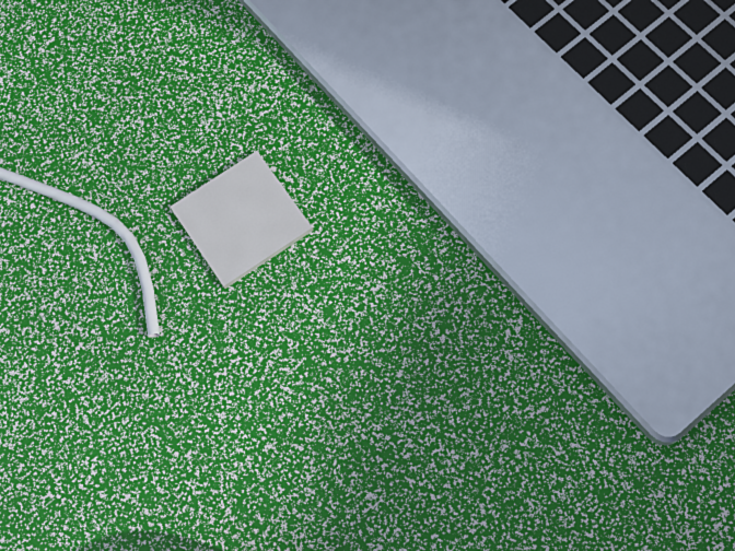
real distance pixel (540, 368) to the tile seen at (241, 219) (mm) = 159
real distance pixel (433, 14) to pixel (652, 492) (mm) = 252
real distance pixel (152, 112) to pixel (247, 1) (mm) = 74
